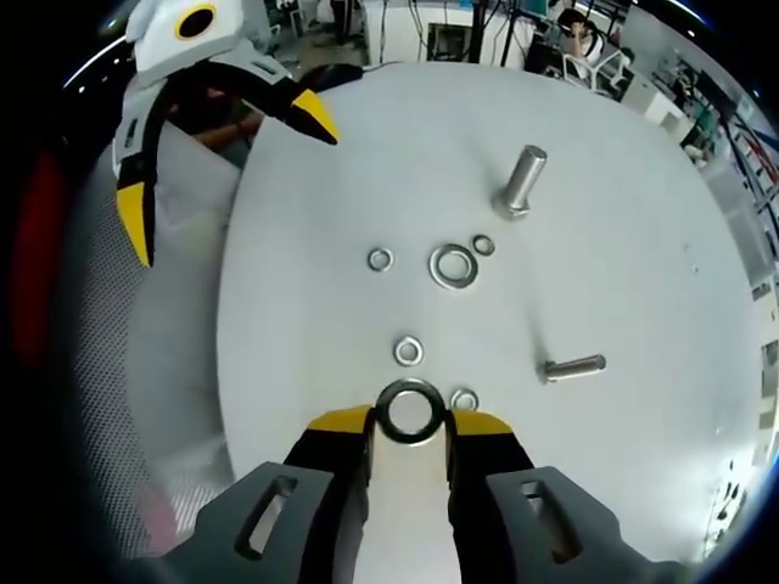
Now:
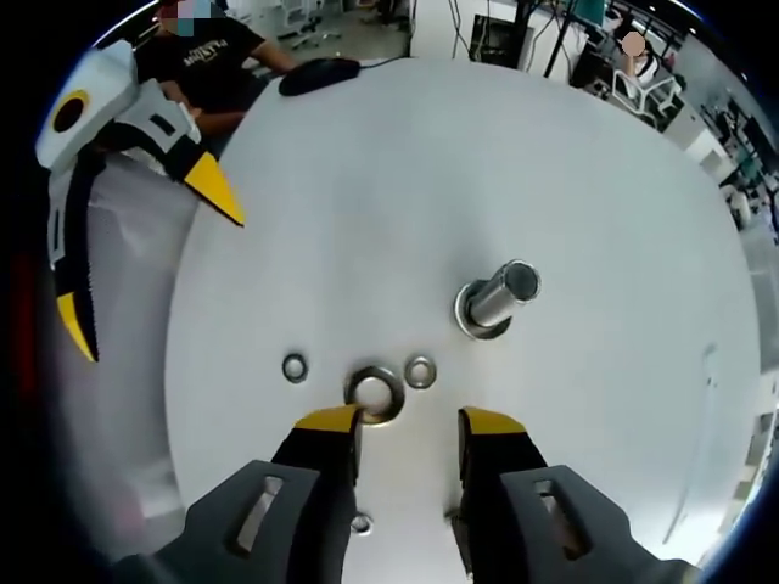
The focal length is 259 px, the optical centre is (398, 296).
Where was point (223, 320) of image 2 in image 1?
[303, 249]
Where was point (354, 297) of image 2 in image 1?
[430, 208]
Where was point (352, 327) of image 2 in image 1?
[435, 228]
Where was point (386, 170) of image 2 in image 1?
[422, 134]
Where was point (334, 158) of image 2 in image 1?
[376, 129]
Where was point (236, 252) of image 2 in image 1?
[305, 197]
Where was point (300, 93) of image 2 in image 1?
[318, 91]
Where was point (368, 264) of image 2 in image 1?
[433, 188]
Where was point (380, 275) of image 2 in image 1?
[444, 193]
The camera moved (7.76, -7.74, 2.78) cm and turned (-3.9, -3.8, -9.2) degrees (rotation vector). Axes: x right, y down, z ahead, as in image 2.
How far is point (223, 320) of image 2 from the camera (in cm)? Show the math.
Same point in image 1: (303, 249)
Lens distortion: too large to triangulate
Depth ≈ 16.1 cm
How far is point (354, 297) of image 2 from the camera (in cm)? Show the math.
Same point in image 1: (430, 208)
Lens distortion: small
With the camera's turn undone = (430, 208) rotated by (3.9, 3.8, 9.2) degrees = (464, 195)
Disparity in x = 464 - 354 = 110 px
Pixels from centre = 464 - 398 = 66 px
Depth = (focal length * move right - pixels from centre * move ahead) / disparity = (259 * 7.76 - 66 * 2.78) / 110 = (2009.84 - 183.48) / 110 = 1826.36 / 110 = 16.6 cm
